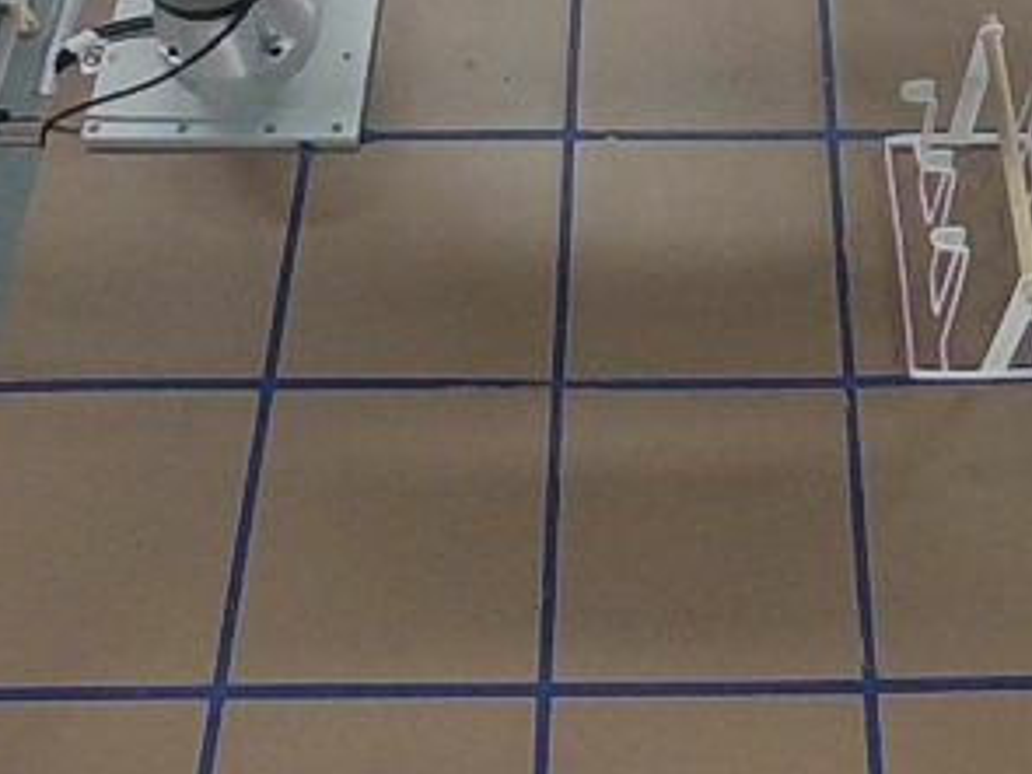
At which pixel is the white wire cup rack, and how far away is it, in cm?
(984, 264), 111.0 cm
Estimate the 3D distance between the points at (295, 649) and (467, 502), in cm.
16.3
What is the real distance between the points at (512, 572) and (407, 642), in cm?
9.1
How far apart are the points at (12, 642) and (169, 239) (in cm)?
34.2
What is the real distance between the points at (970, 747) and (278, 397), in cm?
60.5
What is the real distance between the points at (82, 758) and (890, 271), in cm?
72.4
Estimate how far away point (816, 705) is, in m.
0.938
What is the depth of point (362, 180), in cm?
115.6
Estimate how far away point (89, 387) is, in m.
1.061
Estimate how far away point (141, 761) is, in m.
0.924
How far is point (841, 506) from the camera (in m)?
1.010
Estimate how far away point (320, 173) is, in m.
1.164
